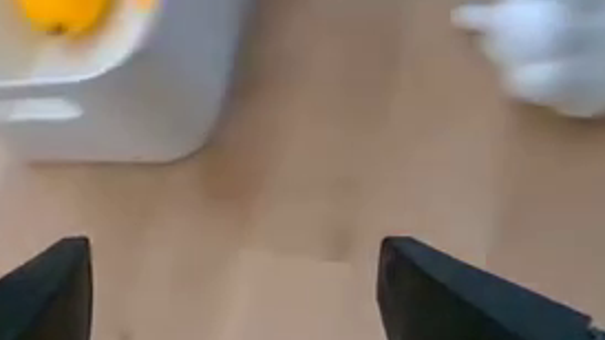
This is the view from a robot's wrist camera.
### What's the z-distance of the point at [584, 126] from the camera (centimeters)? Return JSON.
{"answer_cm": 28}

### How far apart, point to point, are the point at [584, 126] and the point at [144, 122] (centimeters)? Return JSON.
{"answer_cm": 16}

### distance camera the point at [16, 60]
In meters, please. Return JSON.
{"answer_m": 0.36}

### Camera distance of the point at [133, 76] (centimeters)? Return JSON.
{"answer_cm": 26}

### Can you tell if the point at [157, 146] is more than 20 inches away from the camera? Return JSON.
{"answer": false}

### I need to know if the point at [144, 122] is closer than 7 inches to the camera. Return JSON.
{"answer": false}

